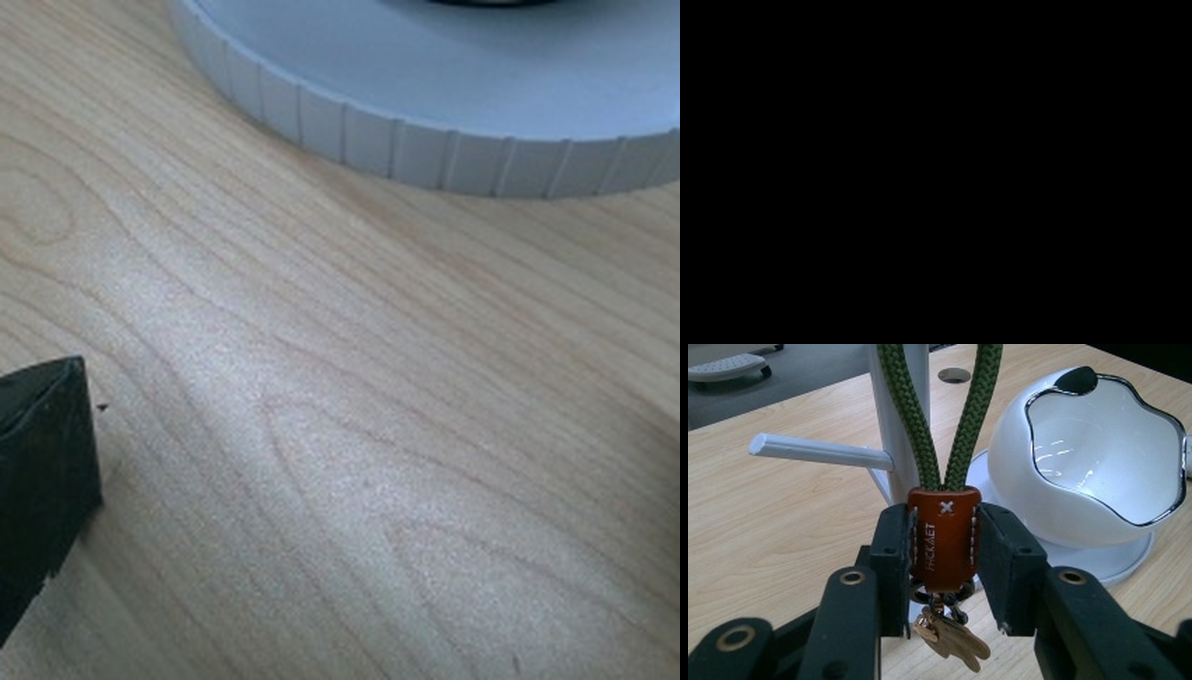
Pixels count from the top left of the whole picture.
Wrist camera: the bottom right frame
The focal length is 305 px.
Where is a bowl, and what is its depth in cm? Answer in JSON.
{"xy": [1100, 449], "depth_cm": 26.2}
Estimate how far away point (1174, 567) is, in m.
0.241
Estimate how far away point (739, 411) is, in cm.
152.1
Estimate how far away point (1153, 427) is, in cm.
22.7
